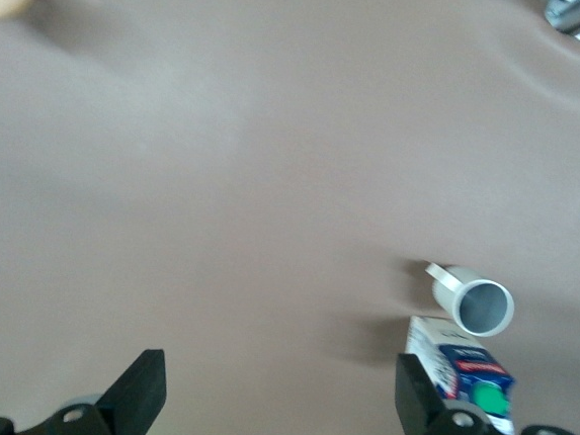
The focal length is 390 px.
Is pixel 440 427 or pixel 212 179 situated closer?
pixel 440 427

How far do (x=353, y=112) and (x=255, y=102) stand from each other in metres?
0.15

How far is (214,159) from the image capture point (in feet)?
2.03

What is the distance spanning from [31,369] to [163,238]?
325 millimetres

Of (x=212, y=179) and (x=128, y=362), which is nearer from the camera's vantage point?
(x=212, y=179)

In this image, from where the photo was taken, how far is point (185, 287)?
25.41 inches

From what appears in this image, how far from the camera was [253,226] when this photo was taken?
0.63 metres

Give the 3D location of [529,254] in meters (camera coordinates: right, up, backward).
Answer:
(0.396, -0.061, -0.626)

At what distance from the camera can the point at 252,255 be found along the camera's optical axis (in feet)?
2.09

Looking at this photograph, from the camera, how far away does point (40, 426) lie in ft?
0.35

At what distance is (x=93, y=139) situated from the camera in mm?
620

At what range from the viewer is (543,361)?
64.8 centimetres

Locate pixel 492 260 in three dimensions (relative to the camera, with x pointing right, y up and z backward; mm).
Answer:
(334, -71, -629)

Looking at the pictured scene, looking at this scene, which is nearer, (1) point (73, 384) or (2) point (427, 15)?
(2) point (427, 15)

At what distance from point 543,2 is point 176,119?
583mm

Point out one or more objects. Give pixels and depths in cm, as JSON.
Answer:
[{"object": "milk", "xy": [472, 374], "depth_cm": 45.2}, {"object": "mug", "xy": [476, 305], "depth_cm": 62.1}]

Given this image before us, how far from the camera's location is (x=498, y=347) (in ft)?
2.12

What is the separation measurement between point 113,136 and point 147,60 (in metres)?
0.13
